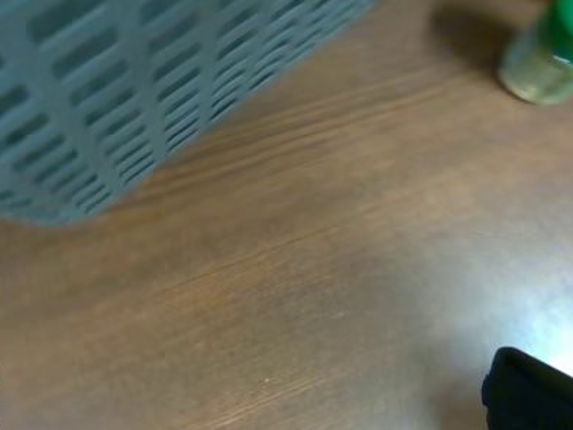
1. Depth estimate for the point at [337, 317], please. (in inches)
14.1 inches.
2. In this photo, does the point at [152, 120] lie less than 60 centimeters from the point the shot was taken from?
Yes.
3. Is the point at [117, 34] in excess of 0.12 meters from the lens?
Yes.
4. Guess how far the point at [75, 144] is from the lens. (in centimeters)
20.9 centimeters.
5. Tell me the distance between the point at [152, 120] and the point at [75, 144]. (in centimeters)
5.3 centimeters.
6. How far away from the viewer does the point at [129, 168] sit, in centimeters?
29.5 centimeters.
